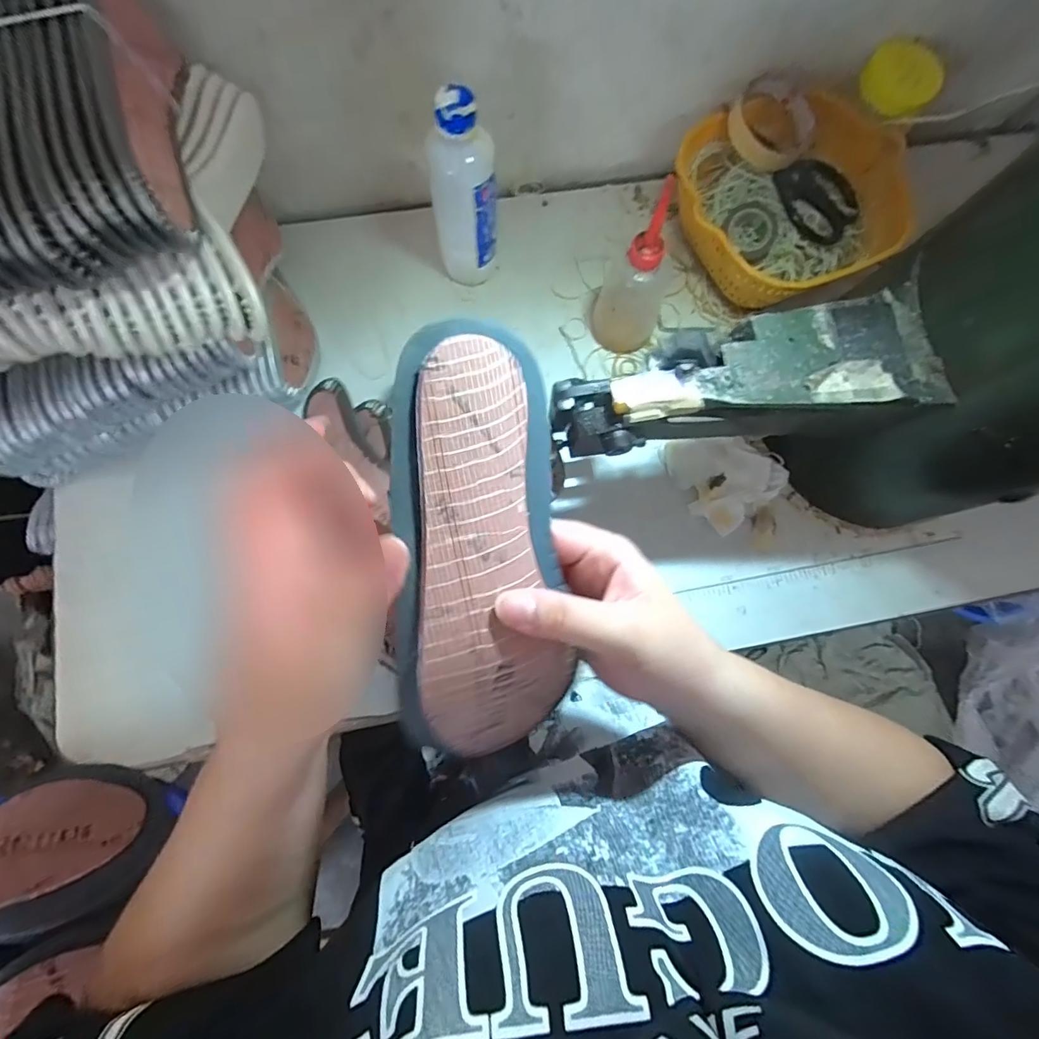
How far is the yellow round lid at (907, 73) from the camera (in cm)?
47.5
